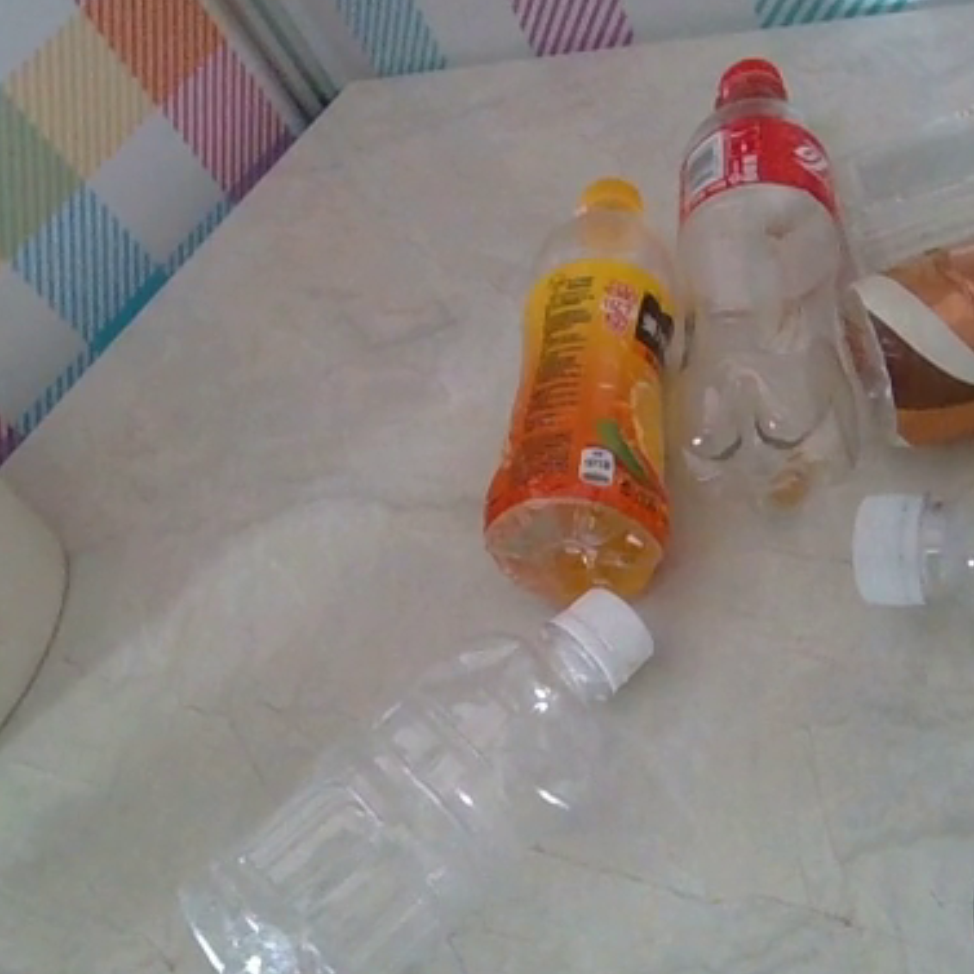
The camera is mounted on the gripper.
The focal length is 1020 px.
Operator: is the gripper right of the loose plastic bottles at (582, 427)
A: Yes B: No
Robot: B
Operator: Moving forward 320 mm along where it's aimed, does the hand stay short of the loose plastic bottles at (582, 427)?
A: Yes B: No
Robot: B
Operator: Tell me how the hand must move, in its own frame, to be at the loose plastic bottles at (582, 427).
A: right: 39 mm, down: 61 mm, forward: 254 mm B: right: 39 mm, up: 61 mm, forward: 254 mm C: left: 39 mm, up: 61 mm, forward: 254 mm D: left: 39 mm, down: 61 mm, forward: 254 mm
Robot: A
